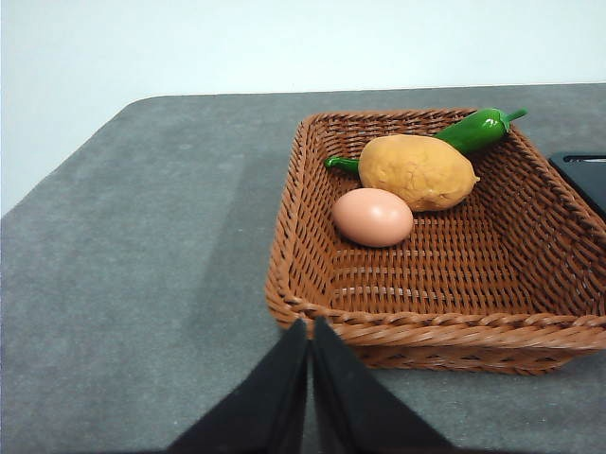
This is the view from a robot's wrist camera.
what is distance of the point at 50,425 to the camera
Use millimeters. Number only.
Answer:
224
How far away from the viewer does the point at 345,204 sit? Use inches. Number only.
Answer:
12
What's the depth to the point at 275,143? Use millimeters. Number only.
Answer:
529
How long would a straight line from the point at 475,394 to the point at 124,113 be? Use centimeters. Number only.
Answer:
61
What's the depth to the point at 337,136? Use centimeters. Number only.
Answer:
43
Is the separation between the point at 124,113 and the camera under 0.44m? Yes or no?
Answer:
no
